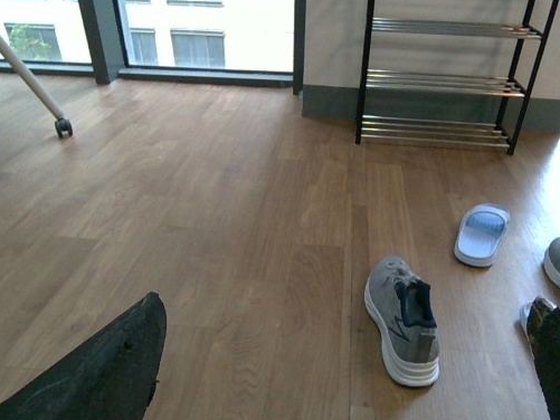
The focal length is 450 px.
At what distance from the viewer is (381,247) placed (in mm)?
939

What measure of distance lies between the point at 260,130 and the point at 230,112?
0.708 feet

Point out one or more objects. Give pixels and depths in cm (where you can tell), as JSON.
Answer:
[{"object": "caster", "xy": [63, 126], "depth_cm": 151.5}, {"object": "black-framed shoe rack", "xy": [451, 50]}]

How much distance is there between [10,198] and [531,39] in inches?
61.14

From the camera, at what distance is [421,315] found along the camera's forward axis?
63.8 centimetres

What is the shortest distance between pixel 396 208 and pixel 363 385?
51.7 cm

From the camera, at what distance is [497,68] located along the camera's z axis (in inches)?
55.19

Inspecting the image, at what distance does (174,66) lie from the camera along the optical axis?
89.48 inches

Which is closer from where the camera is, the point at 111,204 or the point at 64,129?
the point at 111,204

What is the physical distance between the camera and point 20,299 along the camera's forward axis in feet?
2.715

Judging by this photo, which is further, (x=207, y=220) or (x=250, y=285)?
(x=207, y=220)

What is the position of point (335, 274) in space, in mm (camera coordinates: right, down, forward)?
(110, 126, 869)

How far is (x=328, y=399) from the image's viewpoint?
639 mm

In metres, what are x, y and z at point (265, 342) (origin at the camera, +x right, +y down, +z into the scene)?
(-0.023, 0.217, 0.730)

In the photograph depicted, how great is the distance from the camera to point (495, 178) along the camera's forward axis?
1.191m

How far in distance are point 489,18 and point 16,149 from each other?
1.518m

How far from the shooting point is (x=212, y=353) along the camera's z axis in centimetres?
71.2

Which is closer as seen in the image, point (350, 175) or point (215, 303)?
point (215, 303)
